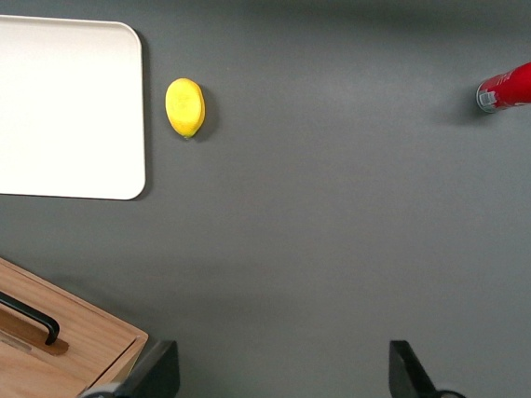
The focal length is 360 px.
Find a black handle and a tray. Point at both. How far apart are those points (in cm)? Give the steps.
Black handle: at (34, 315), depth ≈ 49.5 cm
Tray: at (70, 107), depth ≈ 56.7 cm
Difference across the image ≈ 31.3 cm
Depth difference = 56.7 − 49.5 = 7.2 cm
Straight-line distance = √(difference across the image² + depth difference²) = √(31.3² + 7.2²) = 32.1 cm
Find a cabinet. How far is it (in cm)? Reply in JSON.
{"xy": [66, 350], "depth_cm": 51.2}
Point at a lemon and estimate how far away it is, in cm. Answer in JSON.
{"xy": [186, 107], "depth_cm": 53.4}
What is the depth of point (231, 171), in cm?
59.2
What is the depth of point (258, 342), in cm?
64.9
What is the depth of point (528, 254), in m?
0.625
